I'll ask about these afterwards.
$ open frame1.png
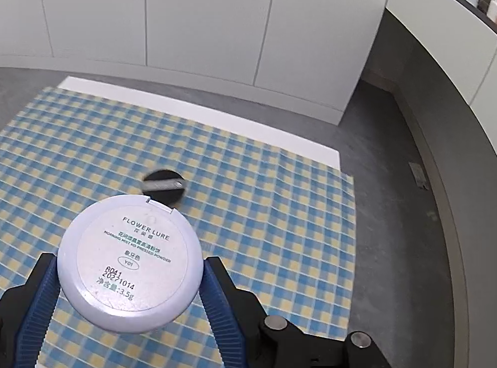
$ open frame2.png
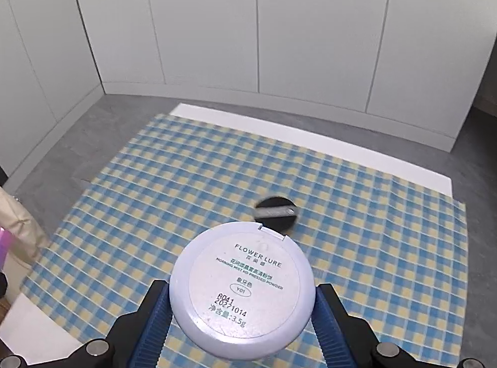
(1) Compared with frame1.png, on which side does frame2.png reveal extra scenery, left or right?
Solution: left
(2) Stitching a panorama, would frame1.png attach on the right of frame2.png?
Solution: yes
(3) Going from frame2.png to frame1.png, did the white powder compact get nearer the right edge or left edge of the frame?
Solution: left edge
